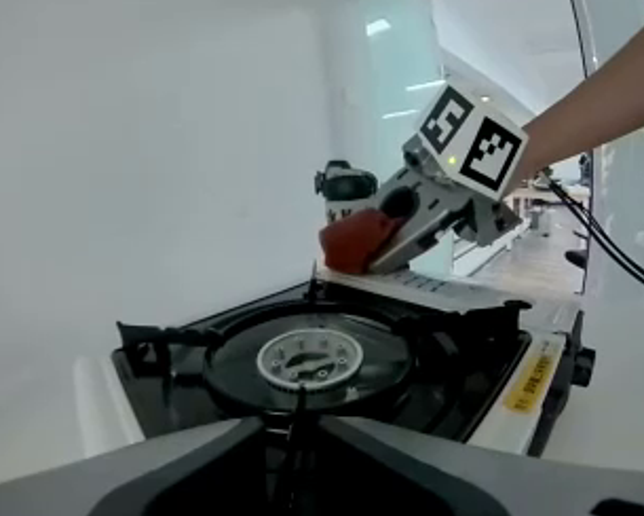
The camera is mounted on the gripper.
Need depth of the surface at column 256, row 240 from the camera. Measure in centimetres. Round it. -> 108
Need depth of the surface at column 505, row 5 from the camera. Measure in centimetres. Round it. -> 184
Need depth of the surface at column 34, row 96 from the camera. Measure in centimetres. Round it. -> 55
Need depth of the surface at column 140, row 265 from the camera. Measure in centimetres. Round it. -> 81
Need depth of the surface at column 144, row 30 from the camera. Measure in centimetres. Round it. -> 71
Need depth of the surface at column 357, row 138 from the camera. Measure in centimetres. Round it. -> 138
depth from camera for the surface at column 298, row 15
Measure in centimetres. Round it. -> 107
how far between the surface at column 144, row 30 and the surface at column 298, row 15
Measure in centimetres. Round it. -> 62
